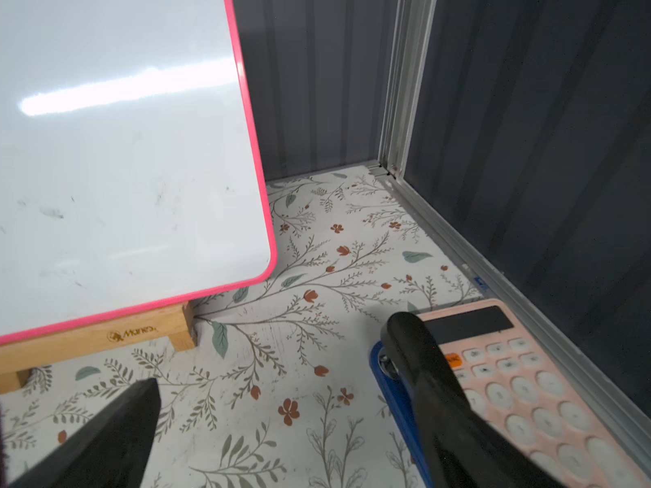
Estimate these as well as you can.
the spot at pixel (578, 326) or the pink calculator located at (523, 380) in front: The pink calculator located at (523, 380).
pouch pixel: Pouch not found.
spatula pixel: Not found.
